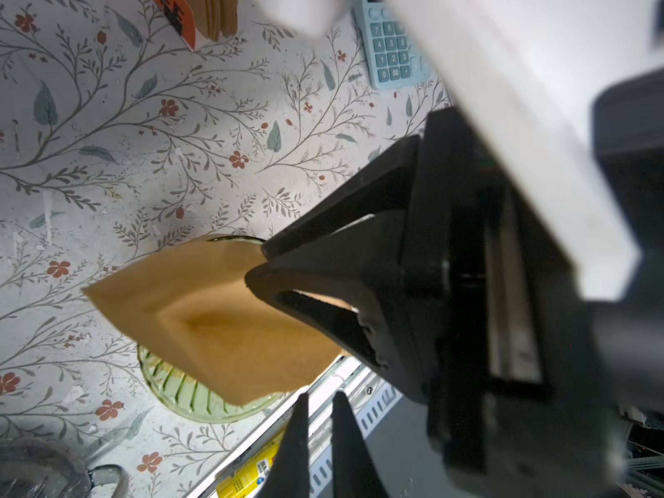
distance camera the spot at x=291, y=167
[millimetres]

330 millimetres

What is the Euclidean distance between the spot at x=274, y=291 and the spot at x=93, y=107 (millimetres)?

255 millimetres

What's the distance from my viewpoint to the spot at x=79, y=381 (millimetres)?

230 millimetres

